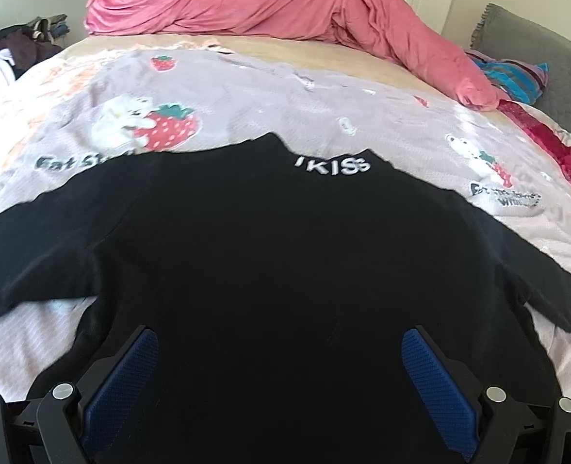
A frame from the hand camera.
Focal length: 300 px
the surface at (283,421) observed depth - 5 in
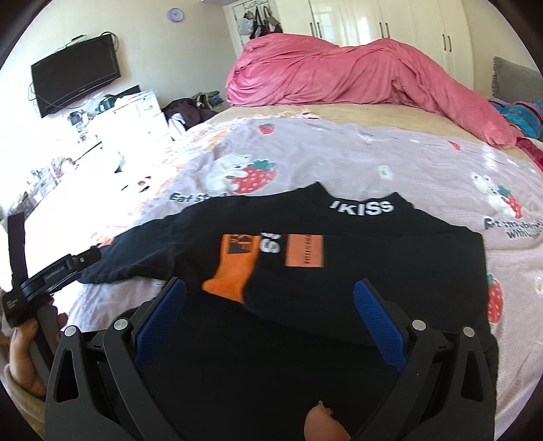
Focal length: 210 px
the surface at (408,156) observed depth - 14 in
